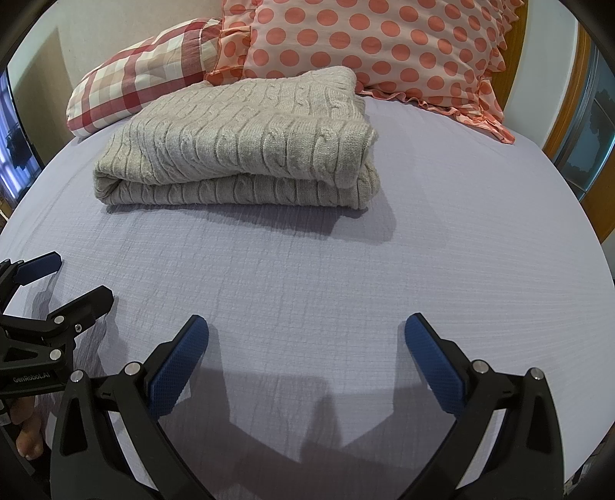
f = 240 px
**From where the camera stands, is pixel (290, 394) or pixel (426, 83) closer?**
pixel (290, 394)

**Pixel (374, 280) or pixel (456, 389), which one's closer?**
pixel (456, 389)

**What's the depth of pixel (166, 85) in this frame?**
10.3 inches

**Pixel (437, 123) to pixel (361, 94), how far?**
4.8 inches

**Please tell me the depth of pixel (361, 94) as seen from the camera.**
11.6 inches

